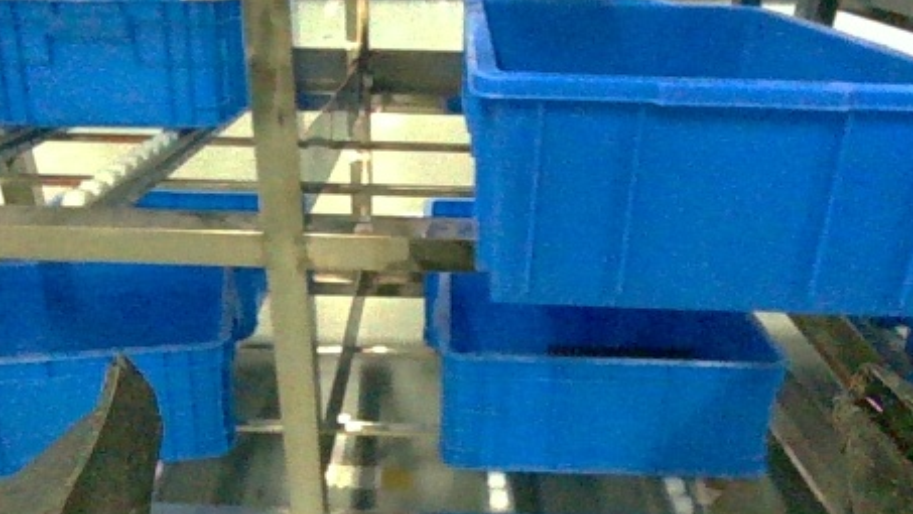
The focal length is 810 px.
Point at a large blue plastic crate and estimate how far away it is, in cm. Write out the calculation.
Pixel: (555, 388)
Opposite edges: (442, 368), (774, 394)
Apparent size = sqrt((774 - 442)**2 + (394 - 368)**2) = 333 px
Real size ~ 41.0 cm
Distance from the camera = focal length * real size / apparent size = 810 * 41.0 / 333 = 99.7 cm
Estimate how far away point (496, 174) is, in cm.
55.8
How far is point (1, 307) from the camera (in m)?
1.201
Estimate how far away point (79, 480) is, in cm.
8.1
